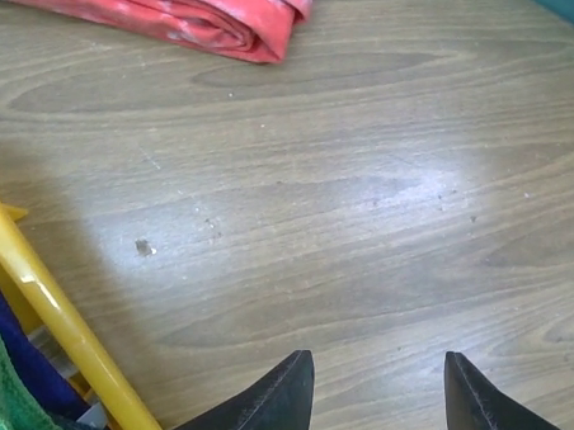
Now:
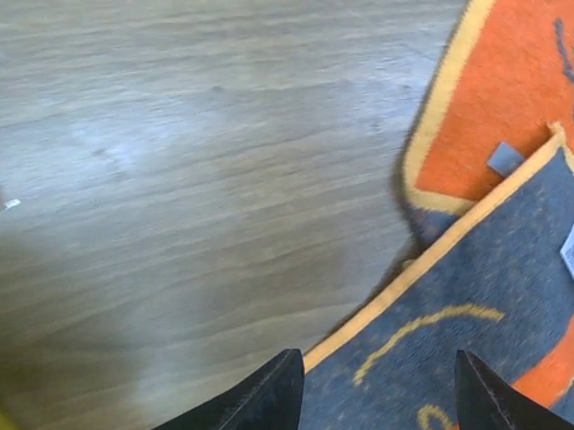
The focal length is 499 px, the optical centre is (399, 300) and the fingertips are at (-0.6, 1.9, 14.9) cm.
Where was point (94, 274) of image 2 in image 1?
[196, 296]
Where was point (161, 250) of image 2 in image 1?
[239, 281]
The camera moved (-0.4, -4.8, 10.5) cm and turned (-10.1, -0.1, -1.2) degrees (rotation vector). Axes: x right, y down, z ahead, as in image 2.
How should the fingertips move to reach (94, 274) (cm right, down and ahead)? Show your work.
In image 1: (196, 296)
Lens distortion: small
Corrected for the turn = (196, 296) rotated by (10.1, 0.1, 1.2) degrees = (194, 203)
Disparity in x = 194 − 94 = 100 px
Pixels from centre = 194 − 399 = -205 px
Depth = (focal length × move right − pixels from centre × move ahead) ÷ disparity = (499 × (-0.4) − (-205) × 10.5) ÷ 100 = (-199.6 − (-2152.5)) ÷ 100 = 1952.9 ÷ 100 = 19.5 cm
Right of the camera ≈ -12.1 cm
Down from the camera ≈ -1.0 cm
From the fingertips = (right, down, depth) − fingertips = (-12.1, -1.0, 19.5) − (-0.6, 1.9, 14.9) = (-11.5, -2.9, 4.6) cm
If I closed now, would that point be between the fingertips? no
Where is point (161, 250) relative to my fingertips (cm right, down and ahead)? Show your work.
In image 1: (239, 281)
Lens distortion: small
Corrected for the turn = (239, 281) rotated by (10.1, 0.1, 1.2) degrees = (238, 188)
Disparity in x = 238 − 161 = 77 px
Pixels from centre = 238 − 399 = -161 px
Depth = (focal length × move right − pixels from centre × move ahead) ÷ disparity = (499 × (-0.4) − (-161) × 10.5) ÷ 77 = (-199.6 − (-1690.5)) ÷ 77 = 1490.9 ÷ 77 = 19.4 cm
Right of the camera = (x − centre x) × depth ÷ focal length = (161 − 399) × 19.4 ÷ 499 = -9.3 cm
Down from the camera = (y − centre y) × depth ÷ focal length = (250 − 300) × 19.4 ÷ 499 = -1.9 cm
From the fingertips = (right, down, depth) − fingertips = (-9.3, -1.9, 19.4) − (-0.6, 1.9, 14.9) = (-8.7, -3.8, 4.5) cm
If I closed now, would that point be between the fingertips? no
